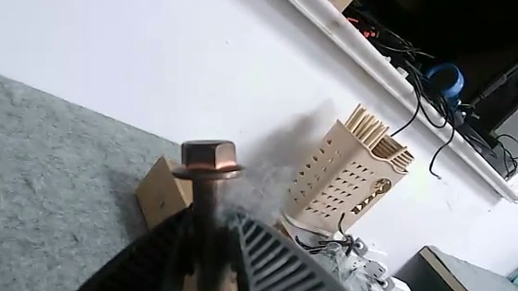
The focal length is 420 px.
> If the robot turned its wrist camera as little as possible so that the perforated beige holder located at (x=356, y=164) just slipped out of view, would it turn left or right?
Left.
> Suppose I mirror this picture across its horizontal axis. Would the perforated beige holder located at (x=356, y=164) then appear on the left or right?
Right.
